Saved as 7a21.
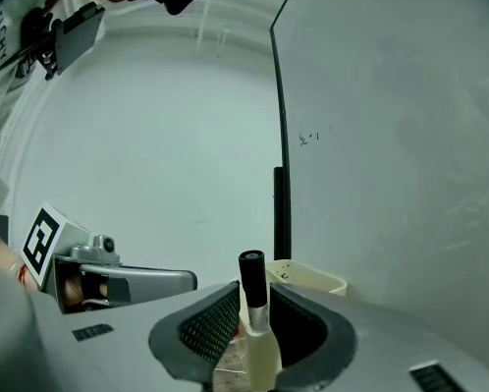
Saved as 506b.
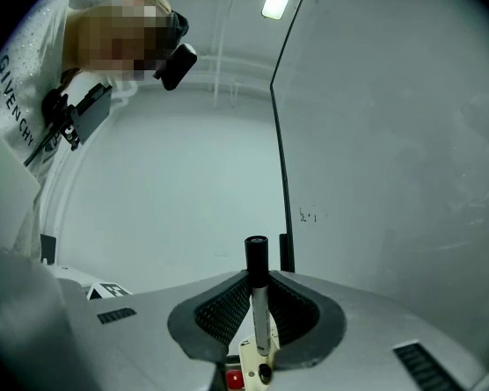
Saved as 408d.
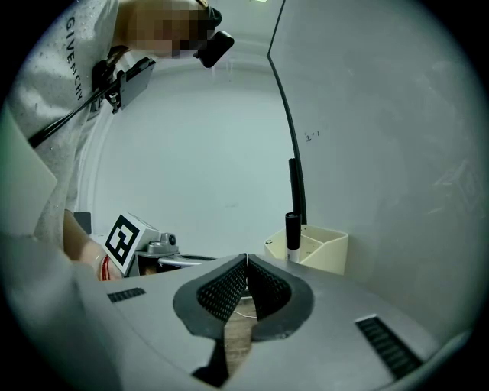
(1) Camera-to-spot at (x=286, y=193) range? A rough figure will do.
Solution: 135 centimetres.
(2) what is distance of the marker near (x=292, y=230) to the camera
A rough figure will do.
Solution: 11 centimetres.
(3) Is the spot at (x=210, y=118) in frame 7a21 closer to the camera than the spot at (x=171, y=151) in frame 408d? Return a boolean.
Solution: False
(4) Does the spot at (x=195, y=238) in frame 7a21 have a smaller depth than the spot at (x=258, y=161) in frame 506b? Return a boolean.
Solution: True
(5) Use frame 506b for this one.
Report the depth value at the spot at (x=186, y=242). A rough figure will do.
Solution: 117 centimetres.
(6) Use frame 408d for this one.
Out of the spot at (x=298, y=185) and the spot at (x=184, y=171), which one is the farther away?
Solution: The spot at (x=184, y=171).
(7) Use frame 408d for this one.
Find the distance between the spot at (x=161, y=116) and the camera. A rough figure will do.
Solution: 101 centimetres.
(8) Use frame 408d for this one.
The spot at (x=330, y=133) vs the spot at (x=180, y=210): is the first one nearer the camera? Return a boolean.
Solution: True
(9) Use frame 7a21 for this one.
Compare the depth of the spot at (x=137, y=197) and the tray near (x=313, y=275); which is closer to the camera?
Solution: The tray near (x=313, y=275).
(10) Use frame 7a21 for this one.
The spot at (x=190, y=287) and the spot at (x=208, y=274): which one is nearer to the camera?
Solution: The spot at (x=190, y=287).
